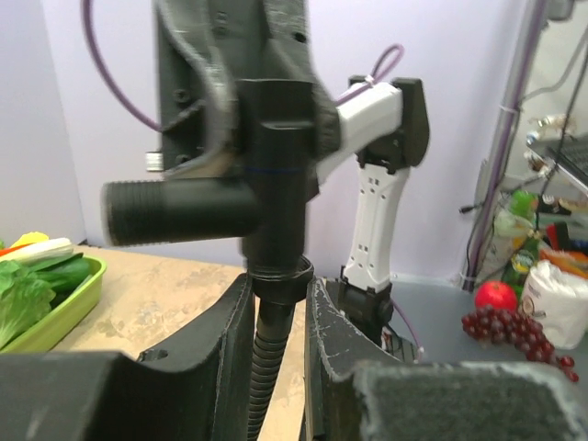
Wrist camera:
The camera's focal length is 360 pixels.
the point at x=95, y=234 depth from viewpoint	102.4 cm.
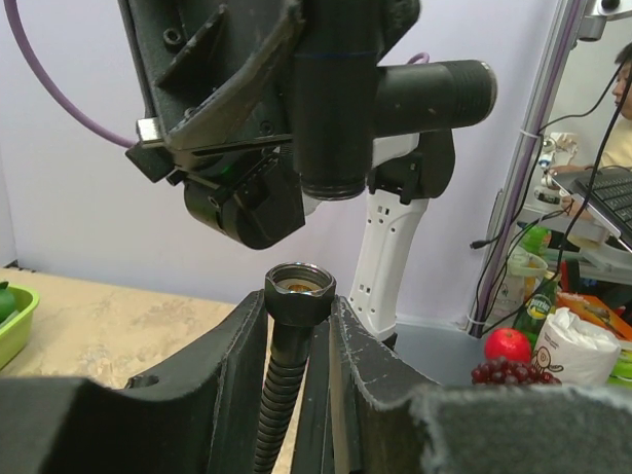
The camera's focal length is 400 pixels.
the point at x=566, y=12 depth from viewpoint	62.8 cm.
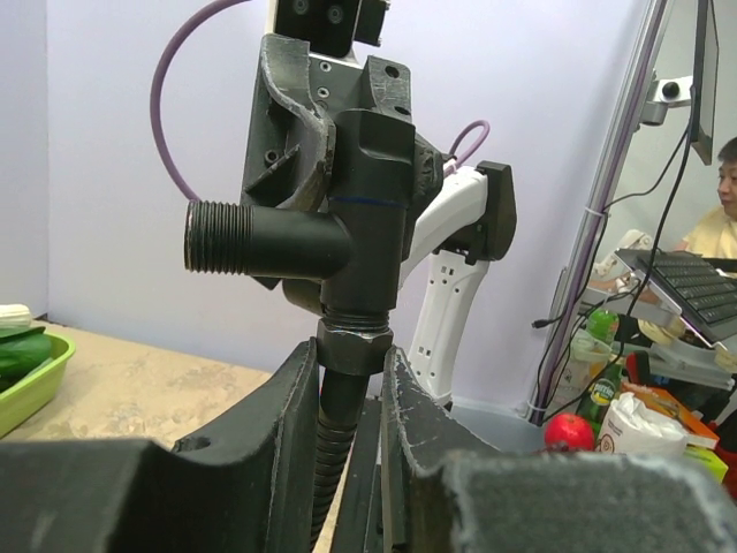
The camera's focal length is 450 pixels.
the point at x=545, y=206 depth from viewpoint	80.1 cm.
